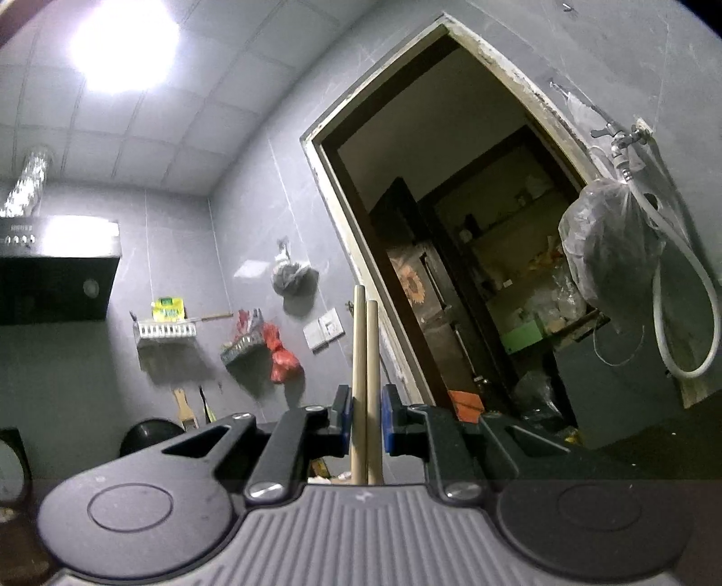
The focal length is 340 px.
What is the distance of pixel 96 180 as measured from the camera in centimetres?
118.8

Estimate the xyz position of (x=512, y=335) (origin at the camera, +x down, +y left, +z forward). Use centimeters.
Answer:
(13.0, -89.1, 188.5)

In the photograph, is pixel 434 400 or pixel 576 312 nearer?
pixel 434 400

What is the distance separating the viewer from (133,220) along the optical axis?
131.1 cm

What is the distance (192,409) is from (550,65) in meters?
1.718

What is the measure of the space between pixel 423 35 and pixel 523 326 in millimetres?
1621

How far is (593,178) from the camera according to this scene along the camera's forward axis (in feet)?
2.094

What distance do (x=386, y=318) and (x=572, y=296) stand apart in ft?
4.552

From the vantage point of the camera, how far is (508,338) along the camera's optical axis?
6.247 feet

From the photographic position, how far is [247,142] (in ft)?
4.907

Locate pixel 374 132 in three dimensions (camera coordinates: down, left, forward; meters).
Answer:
(-0.969, -0.049, 1.601)

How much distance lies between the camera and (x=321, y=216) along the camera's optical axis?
1.166 meters

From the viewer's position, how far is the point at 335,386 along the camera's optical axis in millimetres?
1136

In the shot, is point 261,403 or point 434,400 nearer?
point 434,400

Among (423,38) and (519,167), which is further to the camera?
(519,167)

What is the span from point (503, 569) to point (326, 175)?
4.172ft

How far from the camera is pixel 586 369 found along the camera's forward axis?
94.4 centimetres

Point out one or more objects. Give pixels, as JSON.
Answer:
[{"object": "range hood", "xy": [54, 275]}]
